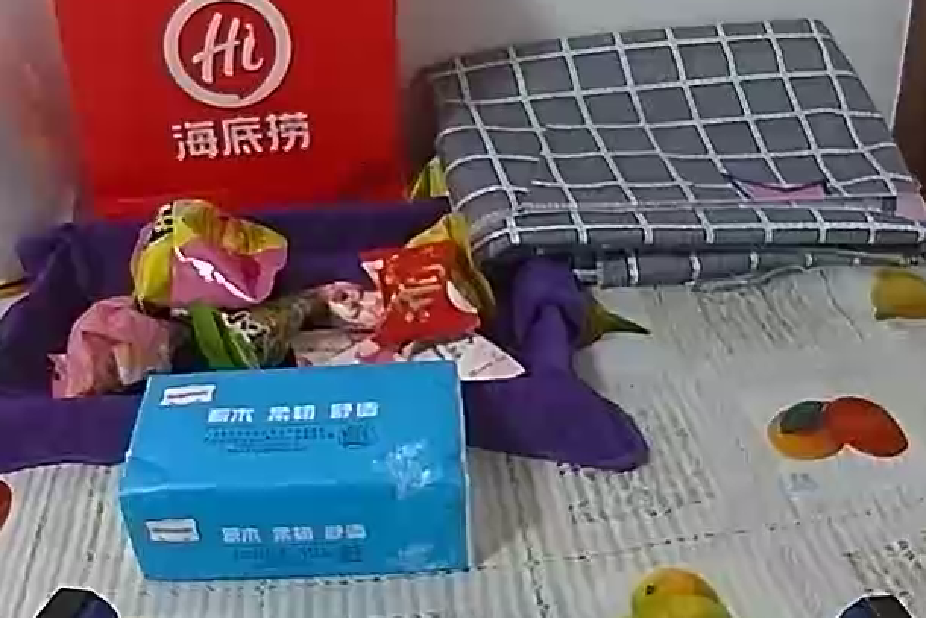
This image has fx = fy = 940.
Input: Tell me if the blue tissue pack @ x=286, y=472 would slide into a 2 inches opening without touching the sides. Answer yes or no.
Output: No.
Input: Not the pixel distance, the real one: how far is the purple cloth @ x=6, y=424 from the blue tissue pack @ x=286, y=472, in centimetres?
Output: About 18.8 centimetres apart.
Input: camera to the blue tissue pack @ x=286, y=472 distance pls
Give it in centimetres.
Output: It's roughly 38.7 centimetres from the lens.
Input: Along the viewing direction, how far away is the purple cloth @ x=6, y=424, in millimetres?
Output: About 459 millimetres from the camera.
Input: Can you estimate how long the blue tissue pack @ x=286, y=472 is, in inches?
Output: Around 6.0 inches, longest side.
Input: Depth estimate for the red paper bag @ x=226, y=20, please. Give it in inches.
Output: I'd say 22.0 inches.
